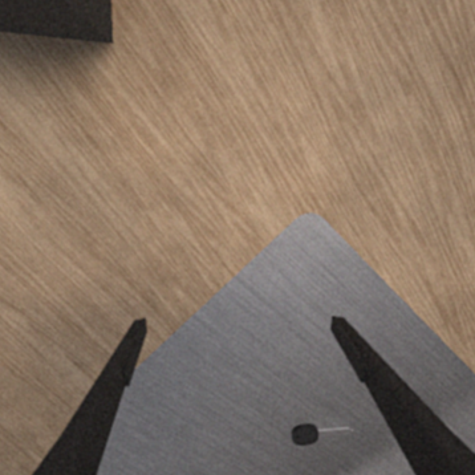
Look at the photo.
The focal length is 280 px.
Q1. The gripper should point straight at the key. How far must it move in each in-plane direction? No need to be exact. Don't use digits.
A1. right: eight centimetres, down: eighteen centimetres

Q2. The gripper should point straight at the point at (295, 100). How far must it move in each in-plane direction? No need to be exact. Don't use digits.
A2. right: four centimetres, up: eleven centimetres

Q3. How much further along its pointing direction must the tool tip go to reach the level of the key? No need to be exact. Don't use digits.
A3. seven centimetres

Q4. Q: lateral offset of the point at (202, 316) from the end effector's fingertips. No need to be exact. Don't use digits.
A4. left: two centimetres

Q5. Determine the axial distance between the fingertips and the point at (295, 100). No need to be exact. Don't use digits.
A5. seven centimetres

